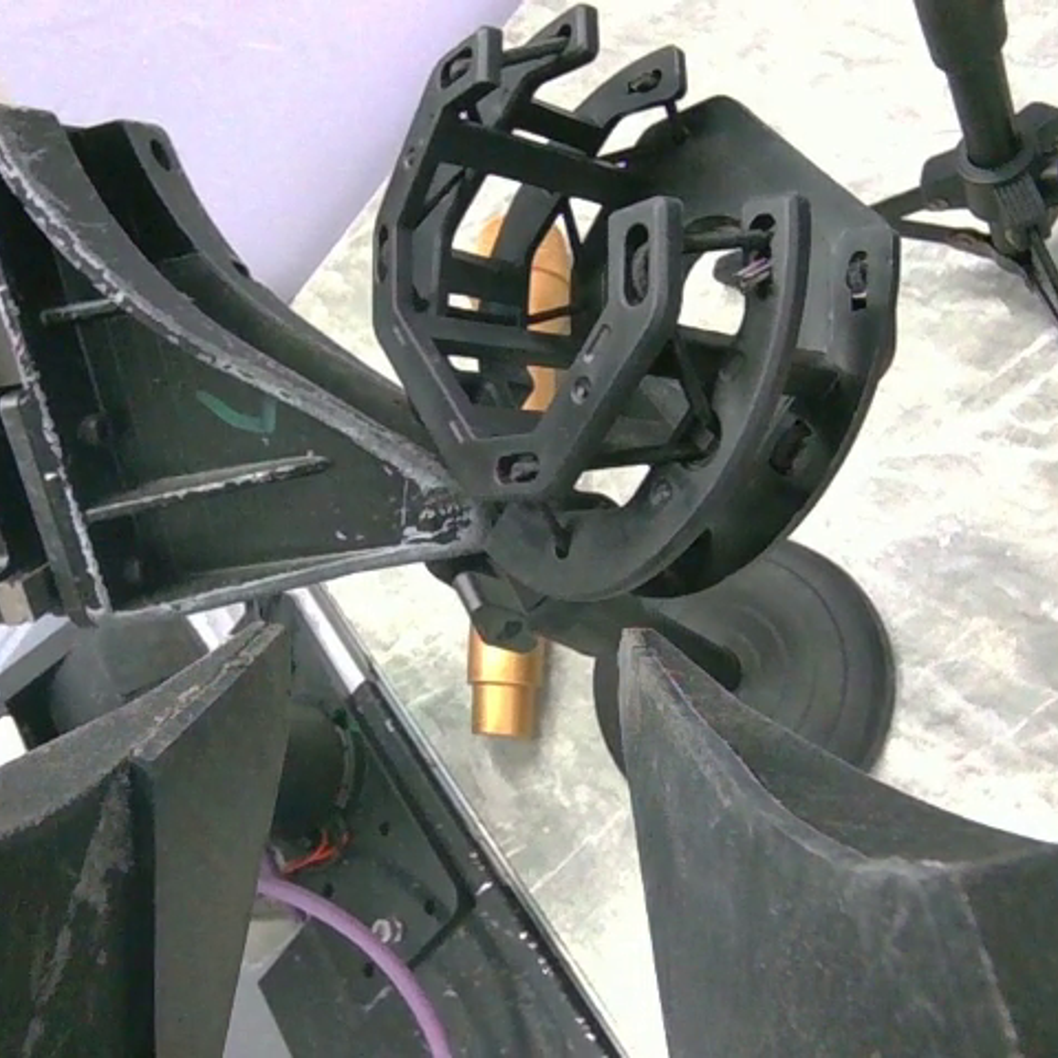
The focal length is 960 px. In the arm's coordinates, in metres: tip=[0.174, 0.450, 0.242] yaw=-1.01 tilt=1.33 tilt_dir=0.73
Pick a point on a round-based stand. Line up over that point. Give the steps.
Round-based stand: pixel (783, 616)
Spot straight below the gripper: (863, 800)
Error right in the image ≈ -0.014 m
Error up in the image ≈ 0.063 m
Image right, in the arm's axes = (cos(yaw), sin(yaw)) = (cos(-1.01), sin(-1.01)) = (0.532, -0.847)
Image up, in the arm's axes = (-sin(yaw), cos(yaw)) = (0.847, 0.532)
Move = error right × image right + error up × image up = -0.014 × (0.532, -0.847) + 0.063 × (0.847, 0.532) = (0.046, 0.045) m
New position = tip + move = (0.174, 0.450) + (0.046, 0.045) = (0.220, 0.495) m
Distance to move = √(0.046² + 0.045²) = 0.064 m
Lined up before moving (within 0.02 m)? 0.064 ≥ 0.02, so no
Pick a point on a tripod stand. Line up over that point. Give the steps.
Tripod stand: pixel (1010, 177)
Spot straight below the gripper: (863, 800)
Error right in the image ≈ 0.088 m
Error up in the image ≈ 0.163 m
Image right, in the arm's axes = (cos(yaw), sin(yaw)) = (cos(-1.01), sin(-1.01)) = (0.532, -0.847)
Image up, in the arm's axes = (-sin(yaw), cos(yaw)) = (0.847, 0.532)
Move = error right × image right + error up × image up = 0.088 × (0.532, -0.847) + 0.163 × (0.847, 0.532) = (0.185, 0.012) m
New position = tip + move = (0.174, 0.450) + (0.185, 0.012) = (0.359, 0.462) m
Distance to move = √(0.185² + 0.012²) = 0.185 m
Lined up before moving (within 0.02 m)? 0.185 ≥ 0.02, so no
